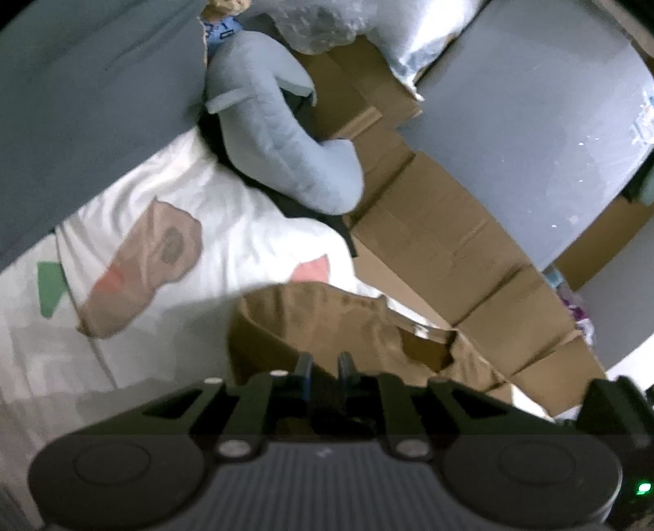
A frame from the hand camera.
<question>Which object lies further away from the lens, the surface at <131, 210> or the surface at <526, 318>?
a: the surface at <131, 210>
b: the surface at <526, 318></question>
<answer>b</answer>
<question>The surface at <372, 217> vs the surface at <109, 396>, which is nearer the lens?
a: the surface at <372, 217>
b: the surface at <109, 396></question>
<answer>b</answer>
<question>Find the depth of the surface at <544, 371>.
a: 534 mm
b: 1051 mm</question>
<answer>a</answer>
<question>What's the depth to the surface at <545, 253>?
a: 1003 mm
b: 244 mm
c: 495 mm</question>
<answer>c</answer>
<question>What's the as-the-crow-flies distance from the surface at <131, 210> to the surface at <109, 396>?
a: 637 mm
b: 325 mm
c: 166 mm
d: 85 mm</question>
<answer>c</answer>
<question>The surface at <398, 233>: less than 870 mm from camera?
a: No
b: Yes</question>
<answer>b</answer>
<question>How far do you reckon the surface at <398, 233> is from the surface at <545, 253>?
a: 194 mm
b: 321 mm
c: 117 mm
d: 71 mm</question>
<answer>b</answer>
<question>What's the length of the vector from the surface at <544, 371> to the surface at <372, 217>?
a: 811 mm
b: 521 mm</question>
<answer>b</answer>
